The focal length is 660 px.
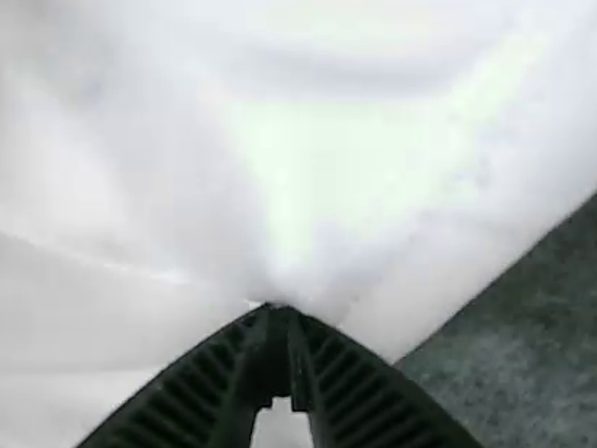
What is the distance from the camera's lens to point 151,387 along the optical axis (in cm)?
10.5

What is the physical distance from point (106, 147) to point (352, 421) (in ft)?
0.21

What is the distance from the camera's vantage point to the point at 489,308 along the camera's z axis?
0.12 metres

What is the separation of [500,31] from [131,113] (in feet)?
0.20

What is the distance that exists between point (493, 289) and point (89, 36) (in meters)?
0.08

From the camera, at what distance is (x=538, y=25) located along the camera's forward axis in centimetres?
10.4

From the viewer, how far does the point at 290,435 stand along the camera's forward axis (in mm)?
135

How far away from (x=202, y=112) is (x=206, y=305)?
0.124 feet

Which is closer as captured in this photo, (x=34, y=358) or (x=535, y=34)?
(x=535, y=34)

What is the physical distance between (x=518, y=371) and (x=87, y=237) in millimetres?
87

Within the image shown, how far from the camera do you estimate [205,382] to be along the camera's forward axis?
0.11 m

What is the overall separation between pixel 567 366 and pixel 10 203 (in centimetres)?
11.0

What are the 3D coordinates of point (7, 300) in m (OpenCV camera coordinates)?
(-0.057, 0.015, 0.129)

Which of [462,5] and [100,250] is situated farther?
[100,250]

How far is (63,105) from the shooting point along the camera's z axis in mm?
115

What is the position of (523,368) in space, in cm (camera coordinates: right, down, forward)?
(4.4, 2.8, 12.8)

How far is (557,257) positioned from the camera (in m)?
0.12

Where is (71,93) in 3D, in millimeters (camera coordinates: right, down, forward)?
(-39, -22, 114)

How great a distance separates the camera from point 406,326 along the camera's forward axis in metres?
0.12

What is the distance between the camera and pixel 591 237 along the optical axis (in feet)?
0.38
